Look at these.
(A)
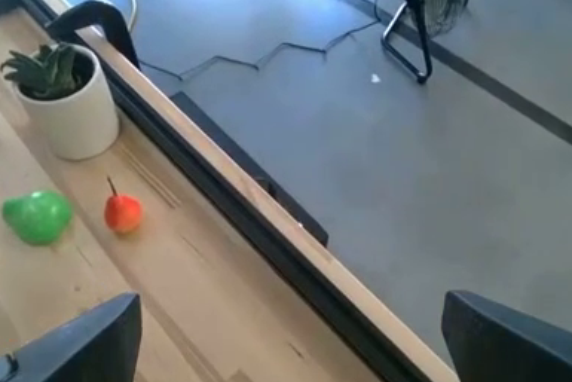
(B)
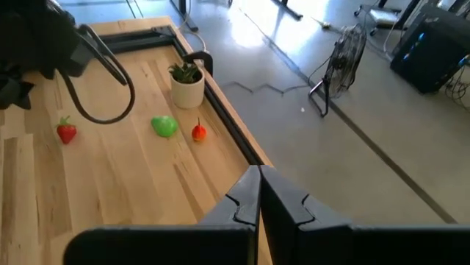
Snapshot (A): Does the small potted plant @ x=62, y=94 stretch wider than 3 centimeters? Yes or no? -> yes
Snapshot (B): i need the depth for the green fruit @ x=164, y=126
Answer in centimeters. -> about 50.1 centimeters
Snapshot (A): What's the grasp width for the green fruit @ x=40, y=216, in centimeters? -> about 5.2 centimeters
